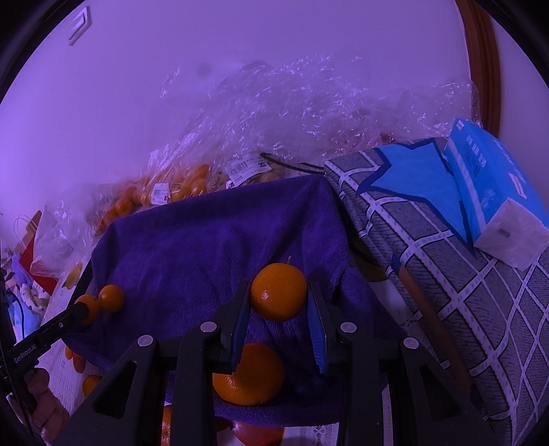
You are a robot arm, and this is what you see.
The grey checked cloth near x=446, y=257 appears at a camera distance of 3.9 in.
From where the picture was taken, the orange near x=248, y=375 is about 3.5 in away.
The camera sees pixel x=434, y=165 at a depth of 6.8 in.
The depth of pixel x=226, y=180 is 10.5 in.
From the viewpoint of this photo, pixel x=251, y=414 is 3.0 in away.
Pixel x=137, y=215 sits 10.1 in from the camera.
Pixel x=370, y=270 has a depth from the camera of 6.4 in.
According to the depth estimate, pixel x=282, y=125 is 10.9 in from the camera.
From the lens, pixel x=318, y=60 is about 9.8 in away.
